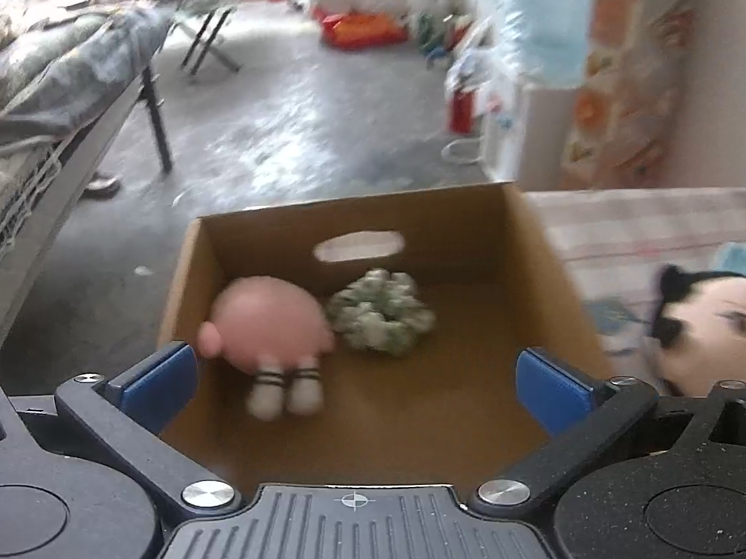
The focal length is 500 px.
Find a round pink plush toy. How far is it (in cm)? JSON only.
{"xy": [268, 326], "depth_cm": 38.0}
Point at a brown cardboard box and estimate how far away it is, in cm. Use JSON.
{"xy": [431, 416], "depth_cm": 37.4}
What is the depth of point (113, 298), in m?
1.04
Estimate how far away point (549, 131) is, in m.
1.02
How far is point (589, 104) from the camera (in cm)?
82.8
